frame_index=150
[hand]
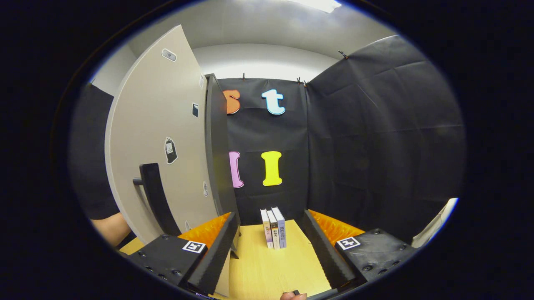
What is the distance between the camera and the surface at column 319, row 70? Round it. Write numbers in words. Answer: One hundred eighteen centimetres.
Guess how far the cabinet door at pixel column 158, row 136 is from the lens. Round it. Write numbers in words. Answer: Fifteen centimetres.
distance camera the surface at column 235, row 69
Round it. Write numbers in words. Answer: One hundred centimetres.
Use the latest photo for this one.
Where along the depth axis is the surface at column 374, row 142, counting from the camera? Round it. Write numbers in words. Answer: Forty-nine centimetres.
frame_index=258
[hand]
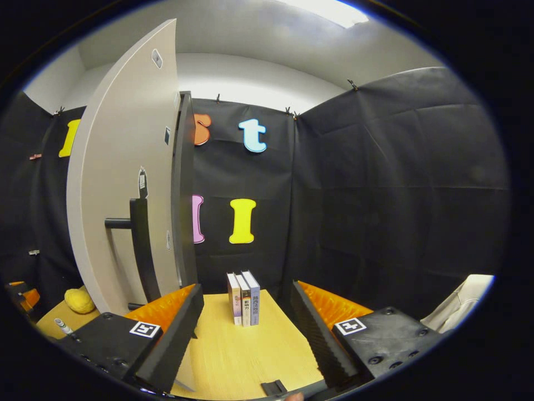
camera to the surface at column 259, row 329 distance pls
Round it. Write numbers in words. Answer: Fifty-two centimetres.
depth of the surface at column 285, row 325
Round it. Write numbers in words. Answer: Fifty-four centimetres.
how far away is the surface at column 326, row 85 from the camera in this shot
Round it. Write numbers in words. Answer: One hundred forty-eight centimetres.
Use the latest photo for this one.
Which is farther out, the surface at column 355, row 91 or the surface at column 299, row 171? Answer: The surface at column 299, row 171.
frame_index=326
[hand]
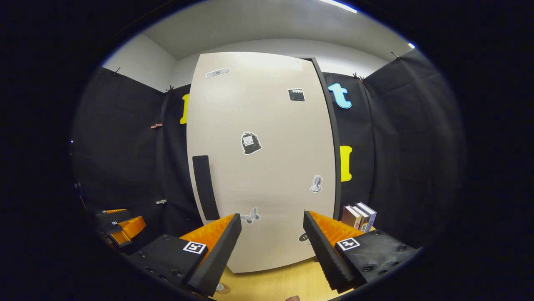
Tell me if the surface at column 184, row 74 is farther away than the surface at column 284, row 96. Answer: Yes.
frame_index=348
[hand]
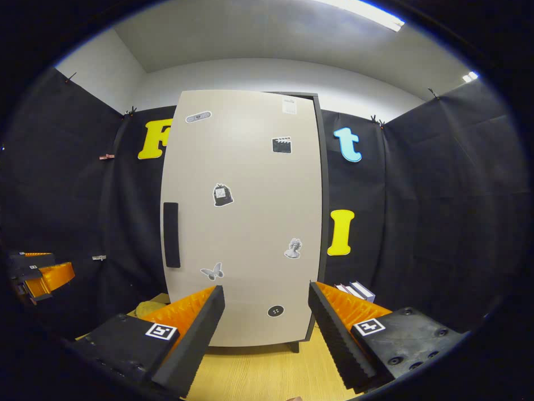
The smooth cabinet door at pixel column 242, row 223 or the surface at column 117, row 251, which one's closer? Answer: The smooth cabinet door at pixel column 242, row 223.
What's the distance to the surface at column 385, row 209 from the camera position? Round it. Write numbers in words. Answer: Ninety-six centimetres.
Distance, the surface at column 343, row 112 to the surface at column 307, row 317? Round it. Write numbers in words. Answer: One hundred thirty-four centimetres.
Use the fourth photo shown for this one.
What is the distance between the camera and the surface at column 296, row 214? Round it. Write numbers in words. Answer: Thirty-nine centimetres.
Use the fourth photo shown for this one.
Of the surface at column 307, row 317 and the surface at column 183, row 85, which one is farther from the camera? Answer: The surface at column 183, row 85.
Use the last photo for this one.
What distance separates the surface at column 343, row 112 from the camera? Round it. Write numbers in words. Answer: One hundred seven centimetres.
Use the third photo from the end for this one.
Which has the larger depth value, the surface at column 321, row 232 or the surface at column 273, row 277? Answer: The surface at column 273, row 277.
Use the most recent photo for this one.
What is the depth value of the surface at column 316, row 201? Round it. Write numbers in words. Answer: Forty centimetres.
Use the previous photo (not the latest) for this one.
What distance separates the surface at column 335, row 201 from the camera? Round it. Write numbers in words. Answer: Thirty-three centimetres.
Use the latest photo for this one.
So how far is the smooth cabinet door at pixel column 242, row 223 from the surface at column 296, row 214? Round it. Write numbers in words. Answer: Twelve centimetres.
